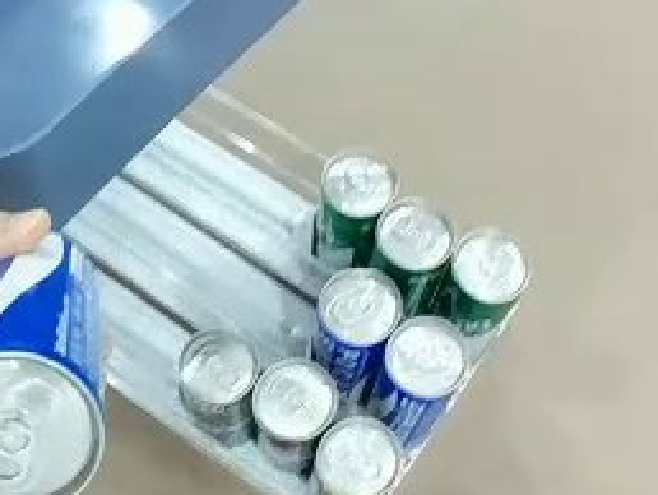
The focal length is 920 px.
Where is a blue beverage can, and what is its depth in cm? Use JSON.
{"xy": [358, 310], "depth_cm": 56.5}
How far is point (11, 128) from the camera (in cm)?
52.3
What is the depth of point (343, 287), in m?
0.57
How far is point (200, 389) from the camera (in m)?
0.57
